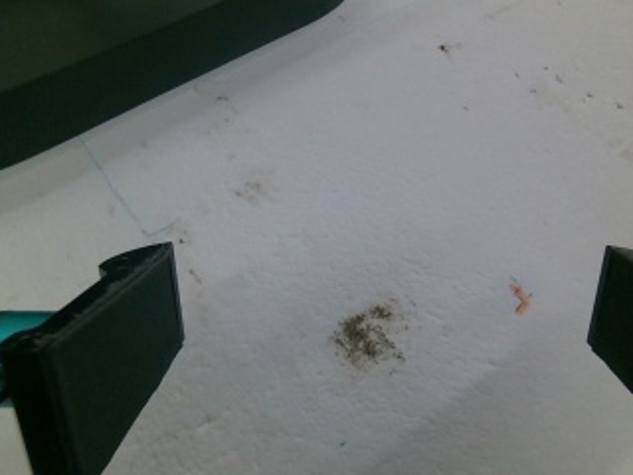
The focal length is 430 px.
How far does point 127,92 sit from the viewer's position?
19.1 centimetres

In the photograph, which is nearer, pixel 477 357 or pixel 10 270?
pixel 477 357

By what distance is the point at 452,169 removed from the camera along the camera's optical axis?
178 mm

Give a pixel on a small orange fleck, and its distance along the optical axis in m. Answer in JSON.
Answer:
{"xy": [519, 297], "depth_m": 0.148}

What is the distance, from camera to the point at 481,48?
21.8 centimetres

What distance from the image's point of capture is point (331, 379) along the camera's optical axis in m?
0.14

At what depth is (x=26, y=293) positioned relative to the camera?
0.504ft

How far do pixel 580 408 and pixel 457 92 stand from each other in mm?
144

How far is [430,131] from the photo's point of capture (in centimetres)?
18.9

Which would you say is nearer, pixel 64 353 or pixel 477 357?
pixel 64 353

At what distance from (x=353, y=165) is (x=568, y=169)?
0.09 metres

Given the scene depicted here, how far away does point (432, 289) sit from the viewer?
0.15m

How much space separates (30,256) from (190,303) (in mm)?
63

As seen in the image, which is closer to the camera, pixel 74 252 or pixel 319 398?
pixel 319 398

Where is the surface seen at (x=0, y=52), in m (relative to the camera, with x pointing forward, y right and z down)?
(0.218, -0.153, -0.090)

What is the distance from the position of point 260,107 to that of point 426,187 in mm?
84

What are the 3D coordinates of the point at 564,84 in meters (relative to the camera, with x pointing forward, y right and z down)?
(0.203, 0.122, -0.076)

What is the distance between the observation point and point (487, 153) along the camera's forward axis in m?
0.18
